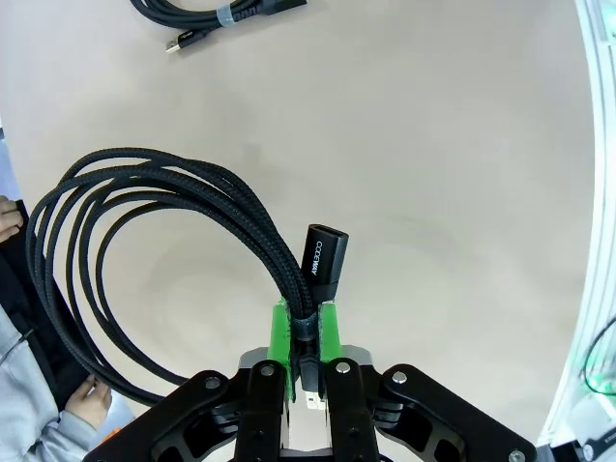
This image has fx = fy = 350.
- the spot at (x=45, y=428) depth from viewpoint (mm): 432
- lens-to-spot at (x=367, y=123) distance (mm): 253
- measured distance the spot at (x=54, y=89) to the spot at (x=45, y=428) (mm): 571
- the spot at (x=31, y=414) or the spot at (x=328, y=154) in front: spot at (x=328, y=154)
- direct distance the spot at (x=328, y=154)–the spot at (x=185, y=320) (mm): 223
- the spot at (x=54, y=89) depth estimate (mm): 264
